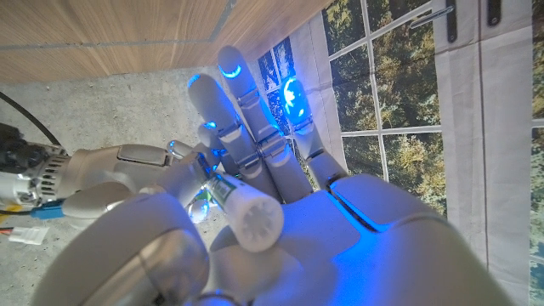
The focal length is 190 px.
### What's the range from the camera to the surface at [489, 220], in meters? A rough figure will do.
0.33

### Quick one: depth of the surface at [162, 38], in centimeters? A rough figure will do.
44

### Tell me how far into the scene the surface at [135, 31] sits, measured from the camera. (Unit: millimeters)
383

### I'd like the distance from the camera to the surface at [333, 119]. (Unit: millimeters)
565

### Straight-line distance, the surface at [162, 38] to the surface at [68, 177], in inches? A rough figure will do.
15

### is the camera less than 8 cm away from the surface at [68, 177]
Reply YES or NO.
NO

